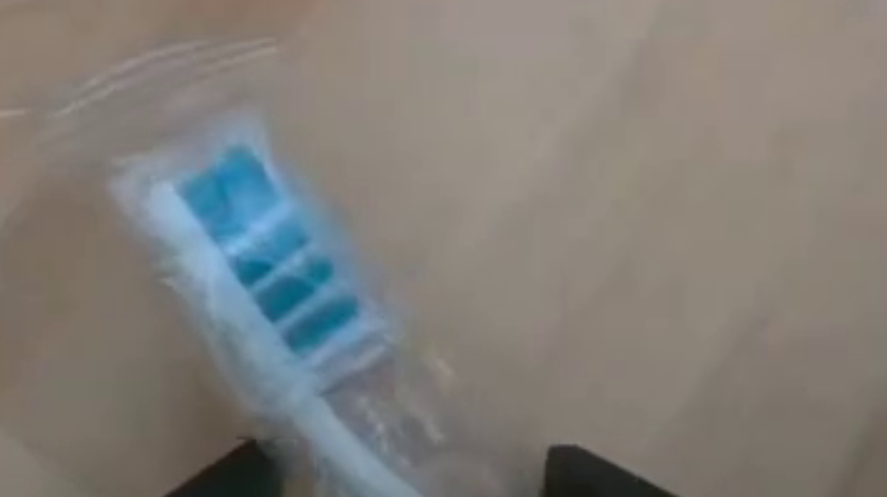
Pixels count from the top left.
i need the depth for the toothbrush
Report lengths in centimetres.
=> 9.6 centimeters
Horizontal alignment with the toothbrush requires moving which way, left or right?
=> left
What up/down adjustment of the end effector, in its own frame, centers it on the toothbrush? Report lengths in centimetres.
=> up by 2.2 centimeters
